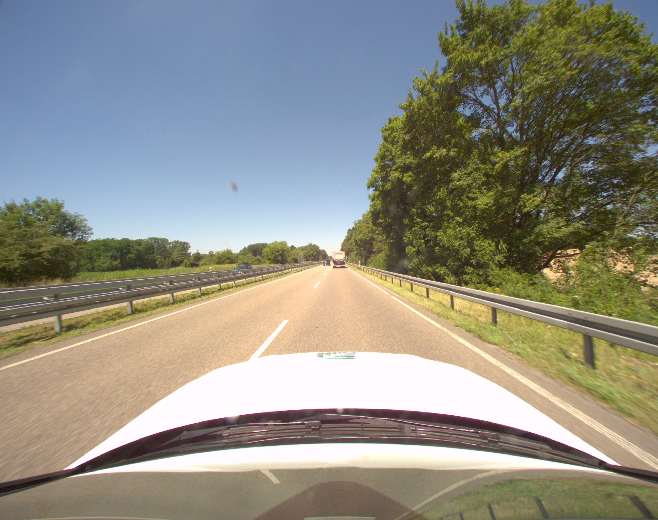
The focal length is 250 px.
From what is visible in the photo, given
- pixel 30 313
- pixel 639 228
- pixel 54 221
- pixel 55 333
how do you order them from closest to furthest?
pixel 30 313
pixel 55 333
pixel 639 228
pixel 54 221

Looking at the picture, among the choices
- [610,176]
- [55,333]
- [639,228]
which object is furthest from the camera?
[610,176]

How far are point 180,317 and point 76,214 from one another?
2855 cm

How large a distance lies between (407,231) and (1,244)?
103 ft

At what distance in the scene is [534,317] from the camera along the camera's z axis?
414cm

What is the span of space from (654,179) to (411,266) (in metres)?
11.5

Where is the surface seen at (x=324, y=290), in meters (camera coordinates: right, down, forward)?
(-0.50, 1.64, 12.70)

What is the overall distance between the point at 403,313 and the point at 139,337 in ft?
20.7

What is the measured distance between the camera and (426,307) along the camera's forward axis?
7676mm

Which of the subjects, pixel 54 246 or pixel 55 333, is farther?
pixel 54 246

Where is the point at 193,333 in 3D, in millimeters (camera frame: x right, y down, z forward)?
(-3049, 1607, 5348)

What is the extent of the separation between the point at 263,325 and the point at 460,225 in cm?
1045

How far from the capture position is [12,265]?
18.3 metres

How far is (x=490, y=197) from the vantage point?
34.6 feet

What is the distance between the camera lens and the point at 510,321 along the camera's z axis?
6.06 meters

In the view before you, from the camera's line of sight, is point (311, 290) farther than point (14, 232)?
No

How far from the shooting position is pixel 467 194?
11544 millimetres

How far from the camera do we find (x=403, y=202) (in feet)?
68.6

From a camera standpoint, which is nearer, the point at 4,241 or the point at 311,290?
the point at 311,290

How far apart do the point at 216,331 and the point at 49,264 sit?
25641 mm

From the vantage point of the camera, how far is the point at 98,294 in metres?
7.19

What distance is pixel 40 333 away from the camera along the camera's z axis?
5.66 metres

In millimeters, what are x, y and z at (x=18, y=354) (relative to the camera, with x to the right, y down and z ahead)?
(-5484, 1648, 4287)
